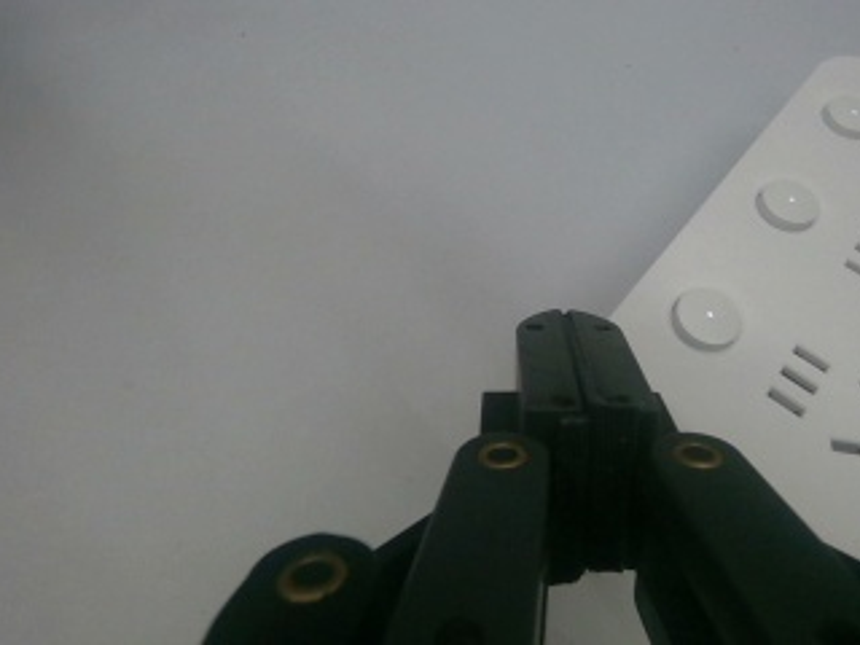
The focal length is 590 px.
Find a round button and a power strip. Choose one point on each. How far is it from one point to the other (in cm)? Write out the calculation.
Round button: at (708, 315), depth ≈ 13.0 cm
Power strip: at (802, 315), depth ≈ 13.3 cm
Difference across the image ≈ 2.3 cm
Depth difference = 13.3 - 13.0 = 0.3 cm
Distance = √(difference across the image² + depth difference²) = √(2.3² + 0.3²) = 2.3 cm
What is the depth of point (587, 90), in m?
0.213
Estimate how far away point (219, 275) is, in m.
0.165
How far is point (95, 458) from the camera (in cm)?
13.8
